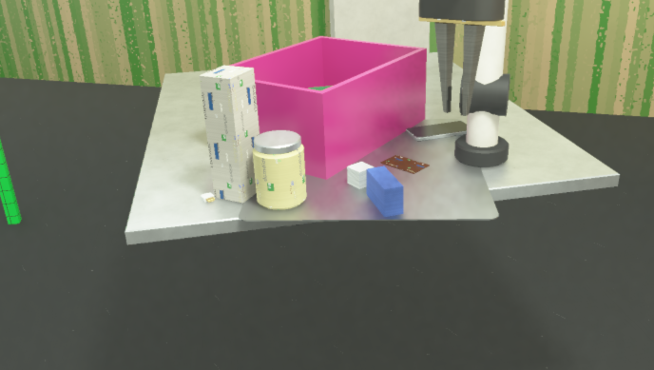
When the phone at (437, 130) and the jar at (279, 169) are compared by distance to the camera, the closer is the jar.
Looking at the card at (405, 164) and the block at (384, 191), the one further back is the card.
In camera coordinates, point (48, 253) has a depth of 238.5 cm.
